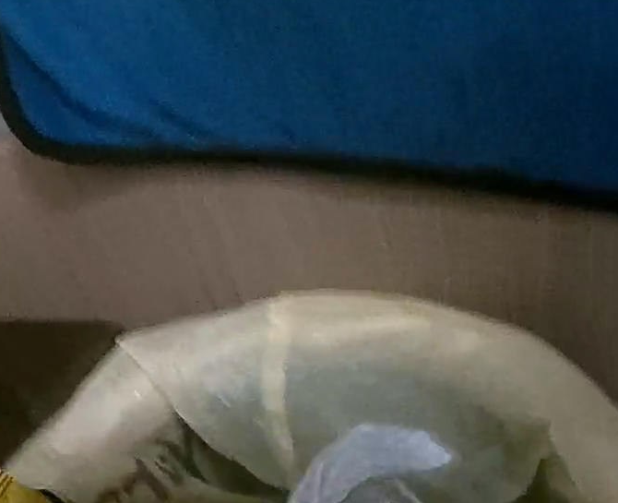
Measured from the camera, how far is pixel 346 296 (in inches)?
8.11

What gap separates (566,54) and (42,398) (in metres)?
0.260

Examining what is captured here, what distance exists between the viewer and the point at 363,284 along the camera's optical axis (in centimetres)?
21.8

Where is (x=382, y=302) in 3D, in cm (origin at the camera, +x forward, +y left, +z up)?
(19.9, -2.6, -1.8)

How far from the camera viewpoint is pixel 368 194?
0.643 feet

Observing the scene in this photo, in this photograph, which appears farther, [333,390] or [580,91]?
[333,390]

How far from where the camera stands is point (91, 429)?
0.604 feet

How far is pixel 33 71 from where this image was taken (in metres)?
0.196

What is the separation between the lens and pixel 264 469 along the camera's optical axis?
0.201 meters

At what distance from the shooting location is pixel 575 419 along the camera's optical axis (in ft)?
0.443

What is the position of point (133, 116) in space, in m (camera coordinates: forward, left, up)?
(0.199, 0.064, 0.052)

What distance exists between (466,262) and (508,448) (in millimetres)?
69

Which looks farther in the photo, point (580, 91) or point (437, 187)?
point (437, 187)

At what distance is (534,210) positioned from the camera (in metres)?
0.177

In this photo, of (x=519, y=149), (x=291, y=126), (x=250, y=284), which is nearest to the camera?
(x=519, y=149)

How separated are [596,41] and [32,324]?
0.318 meters

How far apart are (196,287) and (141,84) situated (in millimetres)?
99

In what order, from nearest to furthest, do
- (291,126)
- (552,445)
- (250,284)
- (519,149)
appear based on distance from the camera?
(552,445), (519,149), (291,126), (250,284)

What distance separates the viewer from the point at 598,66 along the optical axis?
0.452ft

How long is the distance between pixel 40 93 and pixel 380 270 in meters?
0.151

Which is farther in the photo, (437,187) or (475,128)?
(437,187)

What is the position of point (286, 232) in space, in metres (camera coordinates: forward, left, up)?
(0.218, 0.009, 0.008)

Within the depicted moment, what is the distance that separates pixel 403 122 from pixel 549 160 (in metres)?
0.045
